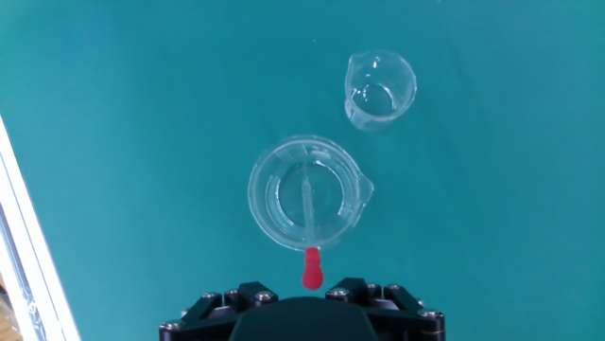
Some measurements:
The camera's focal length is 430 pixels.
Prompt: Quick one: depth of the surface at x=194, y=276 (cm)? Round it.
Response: 43 cm

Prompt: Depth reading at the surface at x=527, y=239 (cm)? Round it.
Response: 42 cm

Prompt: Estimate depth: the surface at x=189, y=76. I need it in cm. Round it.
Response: 45 cm

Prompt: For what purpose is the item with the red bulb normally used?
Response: Transferring small amounts of liquid

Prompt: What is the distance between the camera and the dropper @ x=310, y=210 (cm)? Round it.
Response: 43 cm

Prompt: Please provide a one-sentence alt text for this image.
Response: Two clear beakers stand on a teal surface, with a red-bulbed dropper resting in the larger one.

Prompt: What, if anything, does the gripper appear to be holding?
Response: Nothing appears to be held

